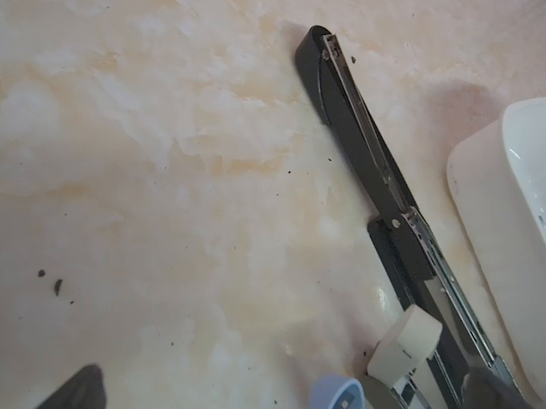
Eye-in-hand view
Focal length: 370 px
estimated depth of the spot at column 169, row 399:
0.184 m.
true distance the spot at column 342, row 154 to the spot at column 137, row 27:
0.161 m.
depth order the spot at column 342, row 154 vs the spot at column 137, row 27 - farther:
The spot at column 342, row 154.
